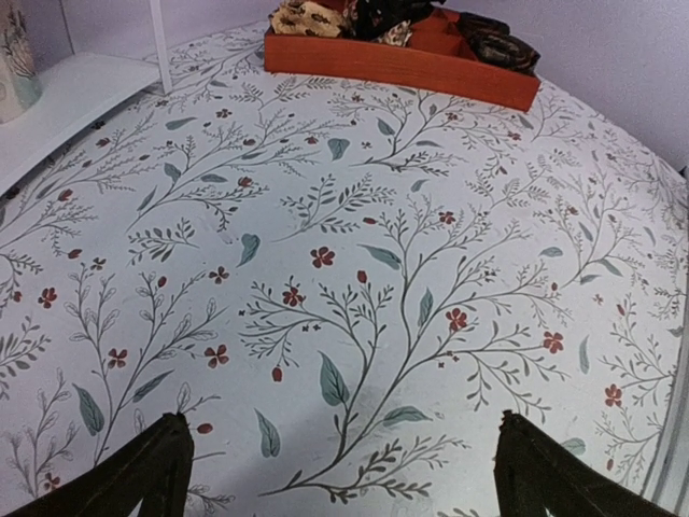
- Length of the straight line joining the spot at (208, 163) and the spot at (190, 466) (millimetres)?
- 251 millimetres
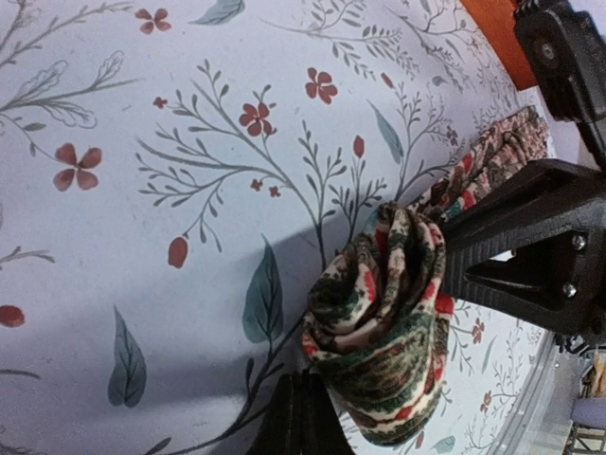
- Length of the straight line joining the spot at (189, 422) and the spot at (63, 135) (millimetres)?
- 86 millimetres
